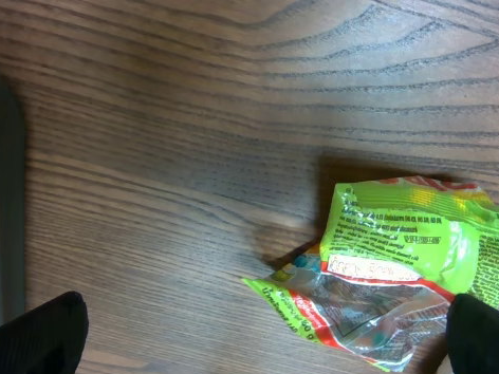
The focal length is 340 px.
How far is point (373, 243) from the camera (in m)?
0.162
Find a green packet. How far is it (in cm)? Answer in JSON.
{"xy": [420, 246], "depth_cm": 16.0}
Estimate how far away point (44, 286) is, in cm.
25.7
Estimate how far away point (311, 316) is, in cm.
20.1
